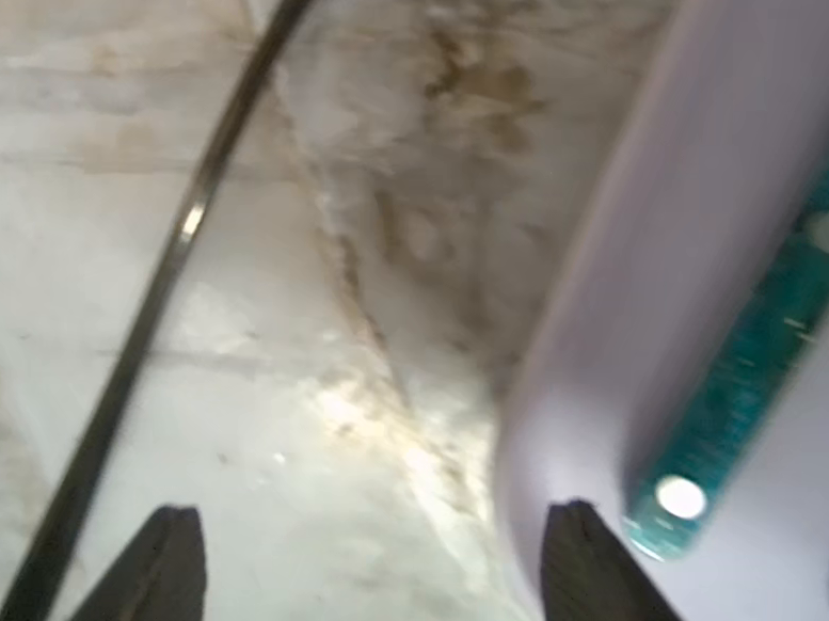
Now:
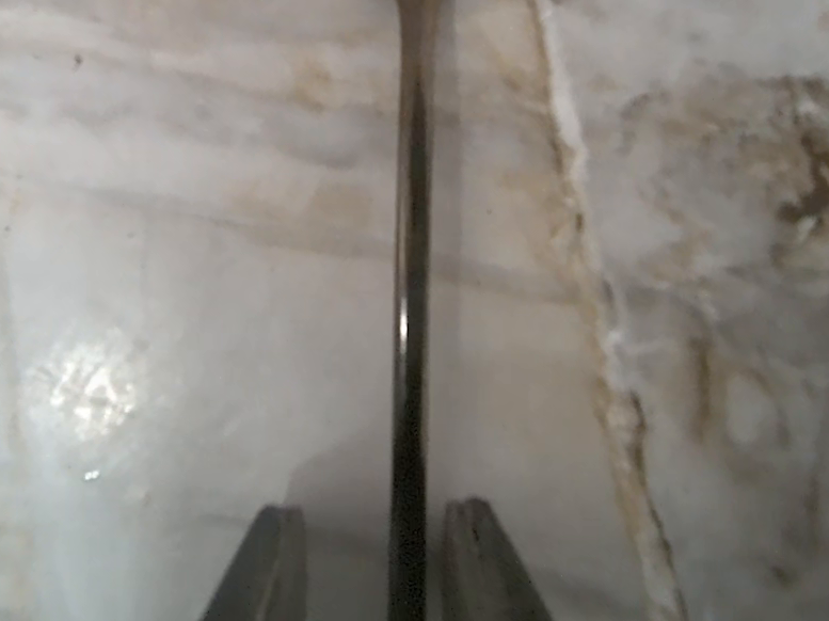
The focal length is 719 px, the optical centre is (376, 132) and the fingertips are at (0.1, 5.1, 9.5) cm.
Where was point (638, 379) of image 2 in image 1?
[344, 225]
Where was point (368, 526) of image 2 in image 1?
[189, 346]
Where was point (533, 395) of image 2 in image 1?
[278, 246]
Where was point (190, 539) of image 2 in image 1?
[85, 367]
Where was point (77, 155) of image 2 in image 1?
out of view
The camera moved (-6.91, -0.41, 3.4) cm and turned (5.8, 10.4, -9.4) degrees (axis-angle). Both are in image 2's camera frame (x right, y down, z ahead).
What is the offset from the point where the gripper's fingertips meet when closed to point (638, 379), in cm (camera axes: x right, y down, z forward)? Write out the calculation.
In image 1: (344, 225)
Lens distortion: small
With the camera's turn undone = (344, 225) rotated by (-5.8, -10.4, 9.4) degrees = (188, 286)
Parallax in x = 188 - 638 = -450 px
Pixels from centre = 188 - 376 = -188 px
Depth = (focal length · move right - pixels from centre · move ahead) / parallax = (719 · (-6.91) - (-188) · 3.4) / (-450) = (-4968.29 - (-639.2)) / (-450) = -4329.09 / (-450) = 9.6 cm
Right of the camera ≈ 3.5 cm
Down from the camera ≈ 3.1 cm
From the fingertips = (right, down, depth) - fingertips = (3.5, 3.1, 9.6) - (0.1, 5.1, 9.5) = (3.4, -2.0, 0.1) cm
Is that point where the fingertips would close? maybe
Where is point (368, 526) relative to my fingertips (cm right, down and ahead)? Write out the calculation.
In image 1: (189, 346)
Lens distortion: small
With the camera's turn undone = (189, 346) rotated by (-5.8, -10.4, 9.4) degrees = (-12, 398)
Parallax in x = -12 - 368 = -380 px
Pixels from centre = -12 - 376 = -388 px
Depth = (focal length · move right - pixels from centre · move ahead) / parallax = (719 · (-6.91) - (-388) · 3.4) / (-380) = (-4968.29 - (-1319.2)) / (-380) = -3649.09 / (-380) = 9.6 cm
Right of the camera ≈ -0.1 cm
Down from the camera ≈ 4.9 cm
From the fingertips = (right, down, depth) - fingertips = (-0.1, 4.9, 9.6) - (0.1, 5.1, 9.5) = (-0.2, -0.2, 0.1) cm
Is that point where the fingertips would close? yes
